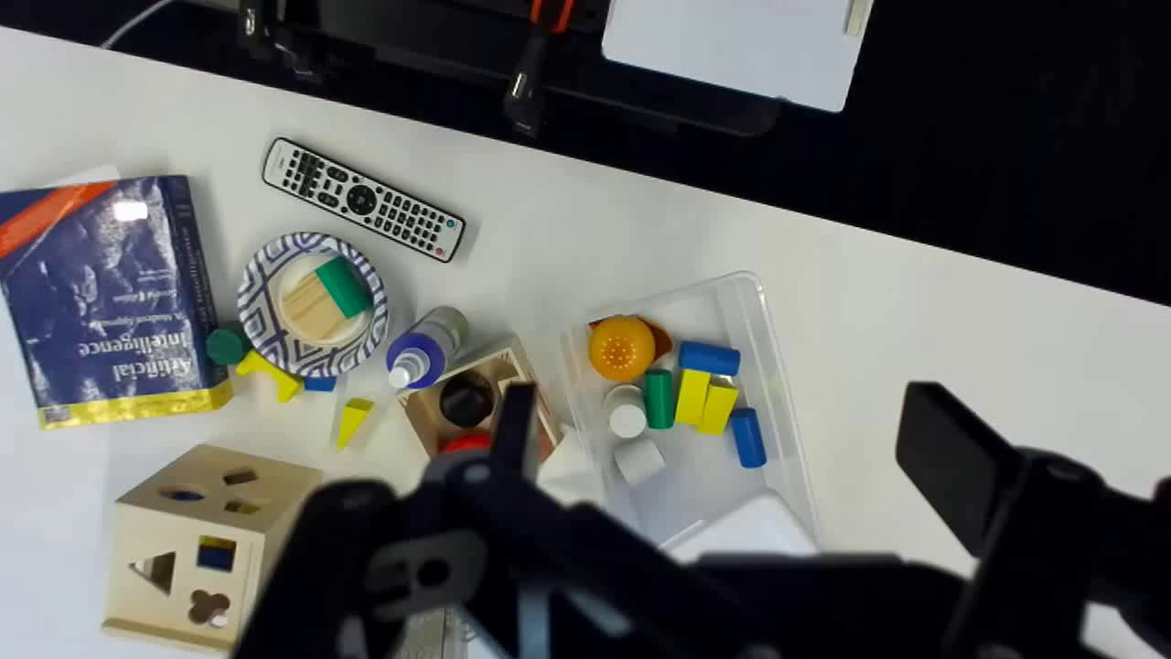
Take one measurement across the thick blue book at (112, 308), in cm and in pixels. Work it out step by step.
Actual size: about 24.0 cm
Opposite edges: (97, 182), (126, 420)
Apparent size = sqrt((126 - 97)^2 + (420 - 182)^2) = 240 px
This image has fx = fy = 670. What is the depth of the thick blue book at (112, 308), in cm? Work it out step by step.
Depth = focal length * actual size / apparent size = 670 * 24.0 / 240 = 67.0 cm
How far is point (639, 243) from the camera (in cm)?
71.7
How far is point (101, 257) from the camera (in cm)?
65.6
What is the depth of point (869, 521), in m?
0.79
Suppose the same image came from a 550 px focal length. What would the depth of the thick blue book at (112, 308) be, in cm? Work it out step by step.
Depth = focal length * actual size / apparent size = 550 * 24.0 / 240 = 55.0 cm
